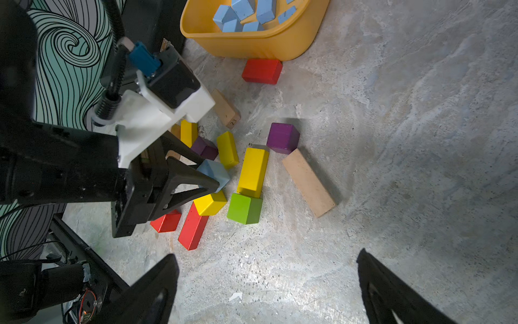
Question: The yellow bin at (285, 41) sideways from the fingers: how far?
Answer: 25 millimetres to the right

Question: How far forward of the tool tip is the yellow bin, along the tool axis?
Answer: 205 millimetres

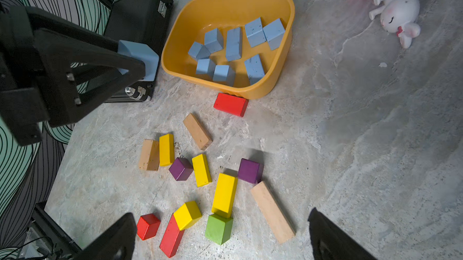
Question: The yellow bin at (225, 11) sideways from the fingers: how far?
Answer: 10 millimetres to the right

Question: How far forward of the tool tip is the yellow bin, along the tool axis?
Answer: 351 millimetres

